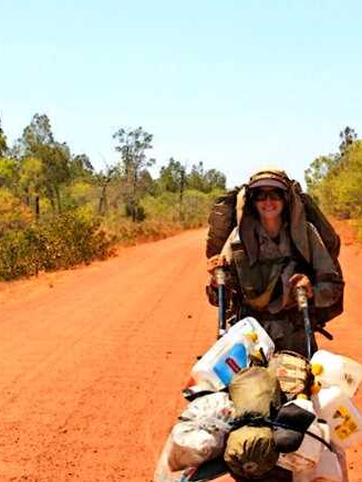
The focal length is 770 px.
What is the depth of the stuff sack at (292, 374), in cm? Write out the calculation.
Edges: (289, 351), (289, 398)
True size ≈ 21.1 cm
Apparent size = 398 − 351 = 47 px
Depth = focal length × true size ÷ apparent size = 770 × 21.1 ÷ 47 = 345.7 cm
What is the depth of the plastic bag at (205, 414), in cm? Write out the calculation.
Edges: (178, 415), (231, 415)
True size ≈ 22.3 cm
Apparent size = 231 − 178 = 53 px
Depth = focal length × true size ÷ apparent size = 770 × 22.3 ÷ 53 = 324.0 cm
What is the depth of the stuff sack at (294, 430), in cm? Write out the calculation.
Edges: (301, 405), (277, 450)
True size ≈ 21.1 cm
Apparent size = √((301 − 277)² + (450 − 405)²) = 51 px
Depth = focal length × true size ÷ apparent size = 770 × 21.1 ÷ 51 = 318.6 cm
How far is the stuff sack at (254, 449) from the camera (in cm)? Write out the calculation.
Edges: (223, 453), (278, 453)
True size ≈ 21.7 cm
Apparent size = 278 − 223 = 55 px
Depth = focal length × true size ÷ apparent size = 770 × 21.7 ÷ 55 = 303.8 cm
